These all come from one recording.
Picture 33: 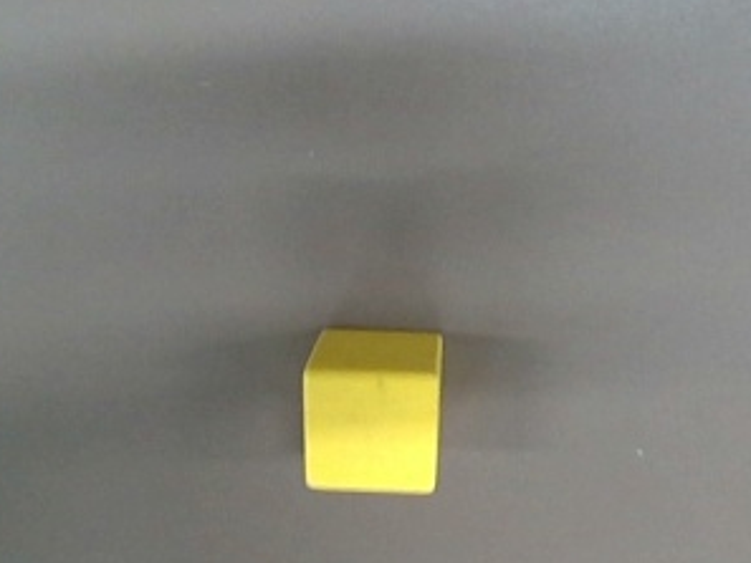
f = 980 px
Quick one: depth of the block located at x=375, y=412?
36.3cm
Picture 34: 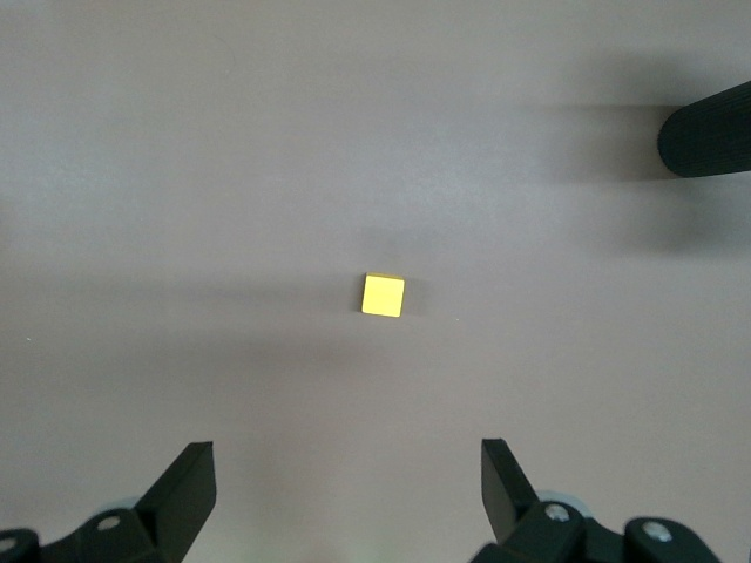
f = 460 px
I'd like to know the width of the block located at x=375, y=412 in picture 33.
5.3cm
